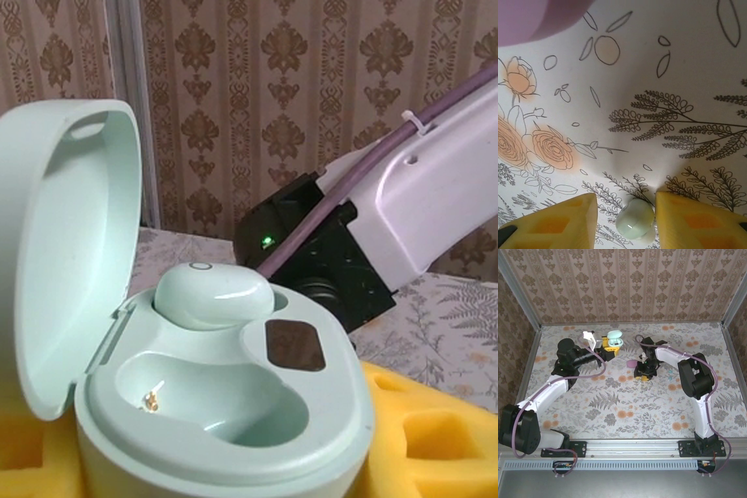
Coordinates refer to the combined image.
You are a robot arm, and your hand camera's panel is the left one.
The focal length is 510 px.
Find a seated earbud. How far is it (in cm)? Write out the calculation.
Location: (211, 294)
Endpoints: (155, 296), (274, 296)
Size in pixels = 274 - 155 = 119 px
Real size: about 2.0 cm
Depth = focal length * real size / size in pixels = 510 * 2.0 / 119 = 8.6 cm
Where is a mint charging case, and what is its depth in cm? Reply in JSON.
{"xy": [222, 414], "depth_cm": 6.7}
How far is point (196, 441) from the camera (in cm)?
5.4
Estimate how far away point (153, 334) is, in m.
0.08
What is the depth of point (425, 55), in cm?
65.8
